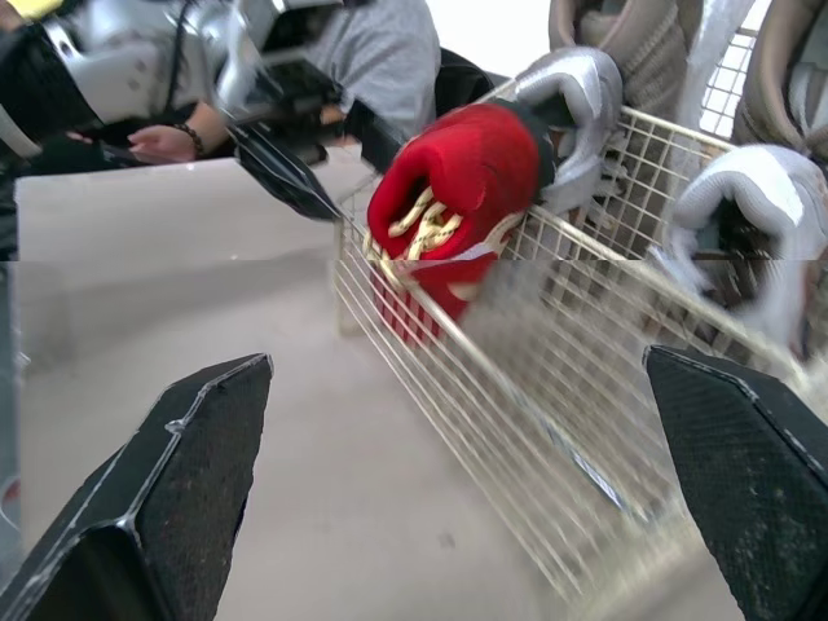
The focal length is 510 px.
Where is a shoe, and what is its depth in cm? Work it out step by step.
Location: (752, 216)
Edge pixels: (723, 307), (811, 162)
Apparent size = sqrt((811 - 723)**2 + (307 - 162)**2) = 170 px
Real size ~ 6.2 cm
Distance from the camera = focal length * real size / apparent size = 510 * 6.2 / 170 = 18.6 cm
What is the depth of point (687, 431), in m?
0.086
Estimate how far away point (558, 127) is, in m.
0.248
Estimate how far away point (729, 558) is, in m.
0.074
